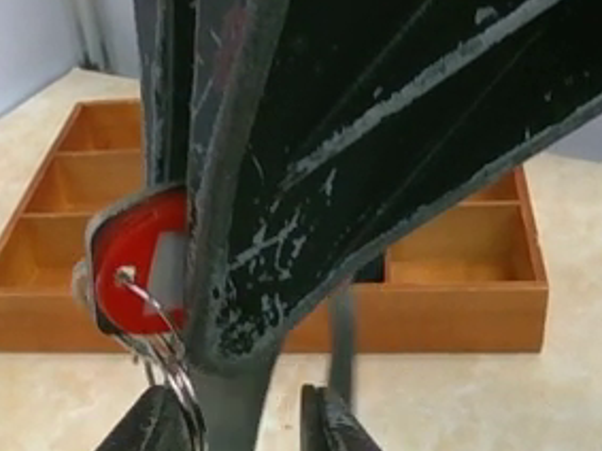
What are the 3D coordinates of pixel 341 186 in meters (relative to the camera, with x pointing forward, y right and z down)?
(0.128, 0.005, -0.005)

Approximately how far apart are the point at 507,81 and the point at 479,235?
1.565 feet

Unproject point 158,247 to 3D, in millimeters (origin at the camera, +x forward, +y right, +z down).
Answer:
(127, -20, 3)

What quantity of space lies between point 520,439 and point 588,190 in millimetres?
254

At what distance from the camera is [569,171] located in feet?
2.33

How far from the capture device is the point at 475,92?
0.427ft

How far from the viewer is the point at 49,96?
0.90 metres

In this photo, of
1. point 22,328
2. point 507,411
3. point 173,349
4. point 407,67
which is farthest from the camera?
point 22,328

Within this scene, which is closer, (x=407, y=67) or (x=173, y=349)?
(x=407, y=67)

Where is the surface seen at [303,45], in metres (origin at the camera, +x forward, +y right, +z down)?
(0.111, 0.000, -0.021)

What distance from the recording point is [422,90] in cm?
11.6

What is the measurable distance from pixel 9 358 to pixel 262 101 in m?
0.51

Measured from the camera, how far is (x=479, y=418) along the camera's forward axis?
507 millimetres

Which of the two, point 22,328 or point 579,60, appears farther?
point 22,328

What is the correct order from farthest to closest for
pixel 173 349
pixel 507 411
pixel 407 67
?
pixel 507 411, pixel 173 349, pixel 407 67

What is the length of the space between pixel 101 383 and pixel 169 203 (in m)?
0.45

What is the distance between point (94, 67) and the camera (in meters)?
1.00

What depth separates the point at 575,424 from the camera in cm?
49.9

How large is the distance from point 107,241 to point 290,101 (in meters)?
0.03

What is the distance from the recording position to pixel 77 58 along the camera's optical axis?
0.99 m

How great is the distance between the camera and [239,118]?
0.11m

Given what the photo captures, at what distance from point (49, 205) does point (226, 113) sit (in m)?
0.60

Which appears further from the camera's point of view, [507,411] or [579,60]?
[507,411]
